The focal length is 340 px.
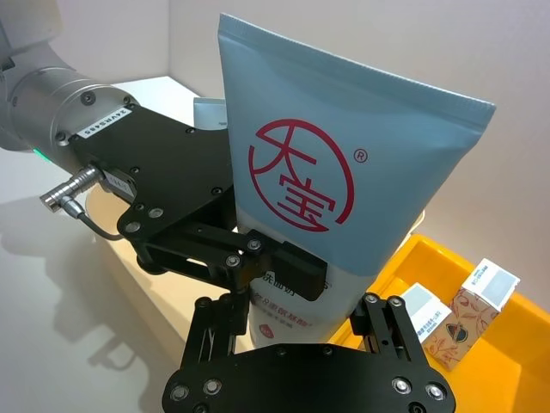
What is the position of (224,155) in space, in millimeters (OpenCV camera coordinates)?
(-24, -24, 158)

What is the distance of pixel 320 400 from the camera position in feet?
0.347

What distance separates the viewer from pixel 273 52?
91 millimetres

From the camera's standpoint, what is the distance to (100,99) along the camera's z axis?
0.176m

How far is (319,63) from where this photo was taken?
86mm

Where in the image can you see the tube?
(344,172)

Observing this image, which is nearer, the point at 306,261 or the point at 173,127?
the point at 306,261

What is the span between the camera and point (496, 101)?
376 millimetres

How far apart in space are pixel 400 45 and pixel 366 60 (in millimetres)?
50

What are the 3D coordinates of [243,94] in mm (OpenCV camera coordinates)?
(-10, -34, 103)

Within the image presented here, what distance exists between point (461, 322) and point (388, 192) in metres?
0.282

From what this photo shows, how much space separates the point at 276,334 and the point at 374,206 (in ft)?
0.292

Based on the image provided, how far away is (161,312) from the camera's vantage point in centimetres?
26.7

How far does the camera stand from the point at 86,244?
15.08 inches

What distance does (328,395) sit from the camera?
10.7 cm

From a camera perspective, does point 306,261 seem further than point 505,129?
No

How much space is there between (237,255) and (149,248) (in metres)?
0.037

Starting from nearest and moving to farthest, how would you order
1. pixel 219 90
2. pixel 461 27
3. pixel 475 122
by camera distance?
pixel 475 122 < pixel 461 27 < pixel 219 90
